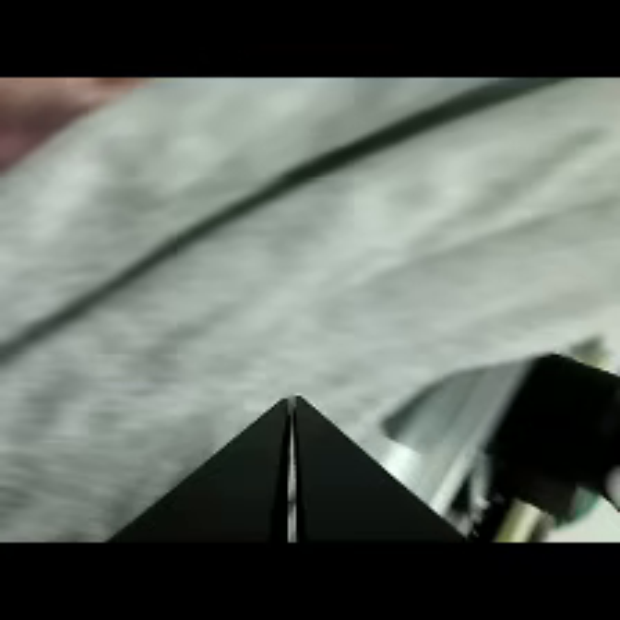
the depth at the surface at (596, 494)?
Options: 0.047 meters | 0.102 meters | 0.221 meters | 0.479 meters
0.479 meters
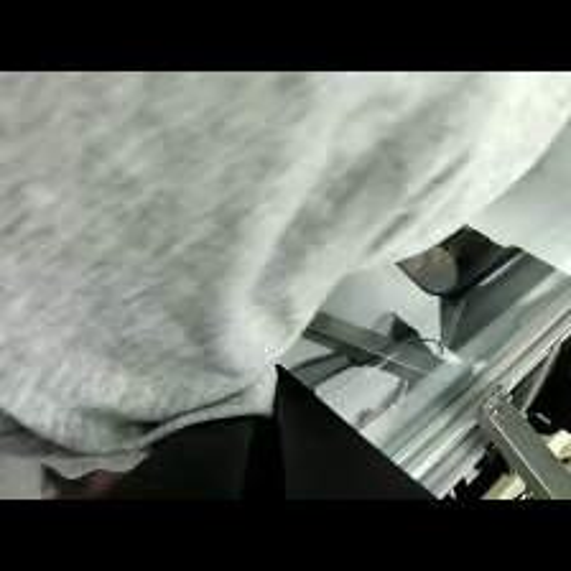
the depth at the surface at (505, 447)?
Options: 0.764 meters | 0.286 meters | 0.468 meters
0.468 meters
